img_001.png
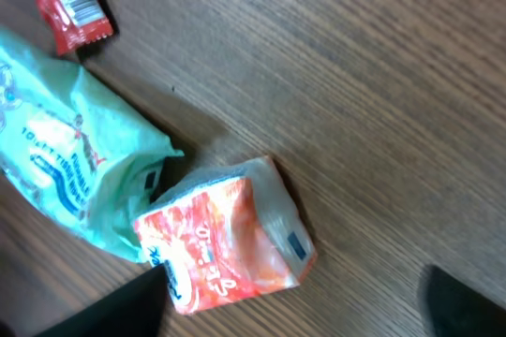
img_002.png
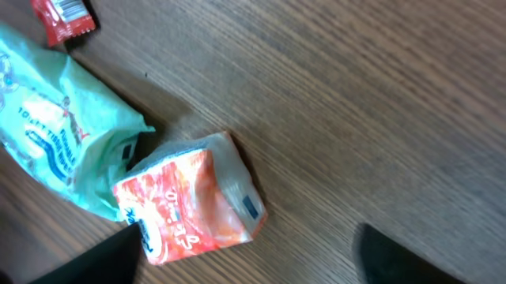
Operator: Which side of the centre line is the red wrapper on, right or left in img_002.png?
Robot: Left
